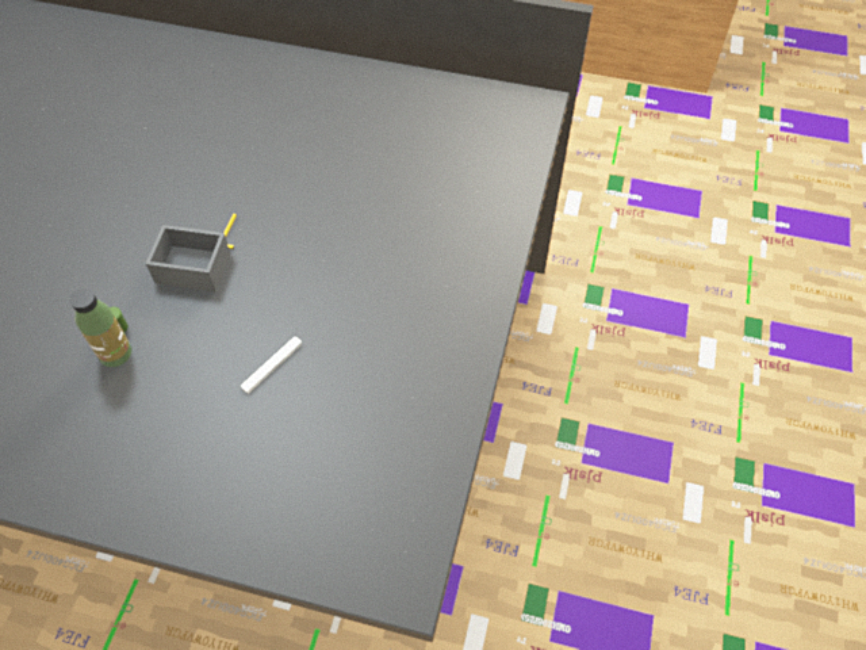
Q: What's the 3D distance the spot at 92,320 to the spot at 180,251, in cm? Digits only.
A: 22
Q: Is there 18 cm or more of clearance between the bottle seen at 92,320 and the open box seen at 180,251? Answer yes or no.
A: no
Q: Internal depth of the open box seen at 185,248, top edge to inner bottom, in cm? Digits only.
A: 4
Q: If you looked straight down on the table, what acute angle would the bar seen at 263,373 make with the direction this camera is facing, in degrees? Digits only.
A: 40
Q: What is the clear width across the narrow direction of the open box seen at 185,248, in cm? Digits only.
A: 6
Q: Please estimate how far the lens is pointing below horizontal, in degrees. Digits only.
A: 56
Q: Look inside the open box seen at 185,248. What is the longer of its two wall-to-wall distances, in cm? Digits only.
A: 8
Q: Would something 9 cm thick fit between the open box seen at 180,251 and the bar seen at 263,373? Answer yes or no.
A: yes
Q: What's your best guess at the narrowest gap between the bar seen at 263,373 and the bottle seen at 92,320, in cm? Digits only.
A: 17
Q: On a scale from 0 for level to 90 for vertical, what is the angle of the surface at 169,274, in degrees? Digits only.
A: 89
